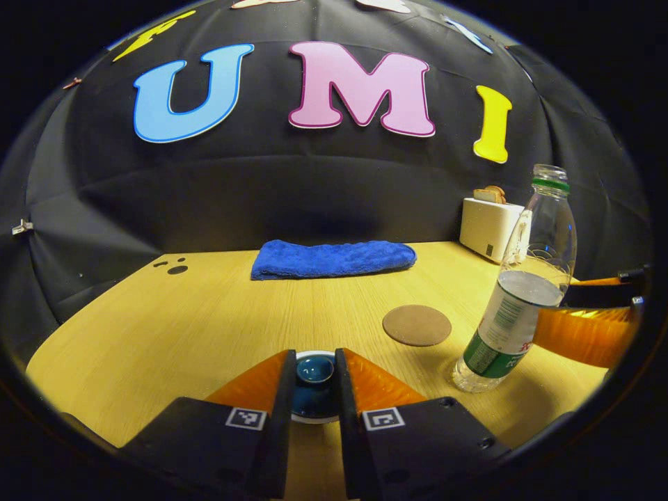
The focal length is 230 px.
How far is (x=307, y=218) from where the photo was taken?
549 millimetres

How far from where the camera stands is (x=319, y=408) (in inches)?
3.68

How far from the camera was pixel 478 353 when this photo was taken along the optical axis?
139 mm

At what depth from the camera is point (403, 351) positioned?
8.90 inches

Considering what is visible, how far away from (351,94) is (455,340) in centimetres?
57.3

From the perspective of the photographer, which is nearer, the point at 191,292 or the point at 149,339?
the point at 149,339

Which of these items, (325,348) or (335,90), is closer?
(325,348)

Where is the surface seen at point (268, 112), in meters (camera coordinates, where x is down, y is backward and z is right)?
(-0.358, -0.393, -0.138)

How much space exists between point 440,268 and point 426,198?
236 mm

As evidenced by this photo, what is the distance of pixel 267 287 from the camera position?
15.68 inches

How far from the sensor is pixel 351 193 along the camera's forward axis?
53.0 centimetres

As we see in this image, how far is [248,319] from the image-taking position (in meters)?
0.291

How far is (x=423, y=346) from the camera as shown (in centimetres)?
22.9

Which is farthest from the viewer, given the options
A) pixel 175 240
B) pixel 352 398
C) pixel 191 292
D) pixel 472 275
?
pixel 175 240

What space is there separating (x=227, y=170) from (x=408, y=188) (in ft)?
1.512

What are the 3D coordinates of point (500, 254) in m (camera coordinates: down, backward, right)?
(0.009, -0.431, 0.413)

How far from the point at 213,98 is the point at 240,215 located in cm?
35.3
